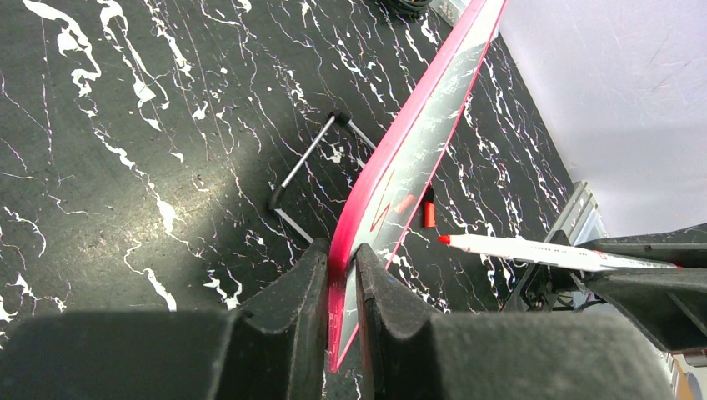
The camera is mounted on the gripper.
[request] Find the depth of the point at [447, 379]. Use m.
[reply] 0.031
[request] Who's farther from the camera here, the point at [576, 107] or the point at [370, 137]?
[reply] point at [576, 107]
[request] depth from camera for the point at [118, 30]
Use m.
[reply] 0.306
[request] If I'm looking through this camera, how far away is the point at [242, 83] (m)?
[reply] 0.363
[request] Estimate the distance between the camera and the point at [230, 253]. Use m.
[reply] 0.322
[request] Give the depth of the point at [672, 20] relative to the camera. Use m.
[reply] 0.579
